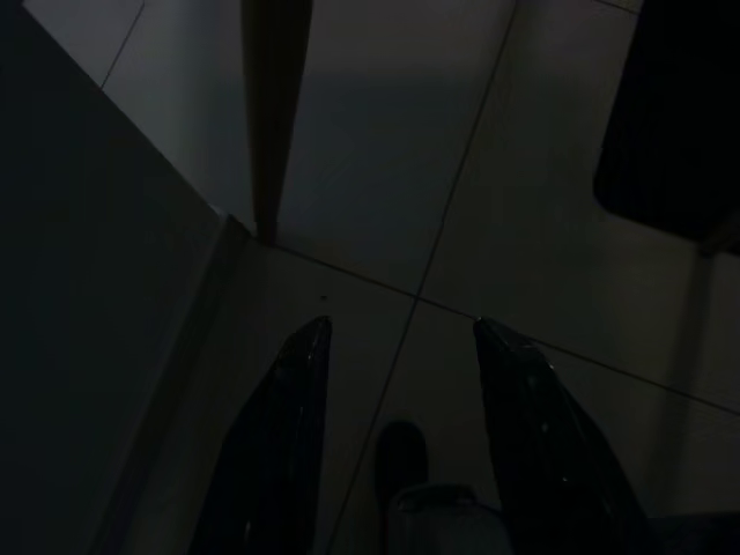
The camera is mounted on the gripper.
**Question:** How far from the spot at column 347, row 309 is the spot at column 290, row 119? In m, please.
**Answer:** about 0.319 metres

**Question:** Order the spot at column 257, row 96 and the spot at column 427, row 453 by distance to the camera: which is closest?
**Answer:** the spot at column 257, row 96

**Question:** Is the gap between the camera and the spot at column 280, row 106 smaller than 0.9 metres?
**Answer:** yes

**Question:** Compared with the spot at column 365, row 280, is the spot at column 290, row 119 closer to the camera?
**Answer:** yes

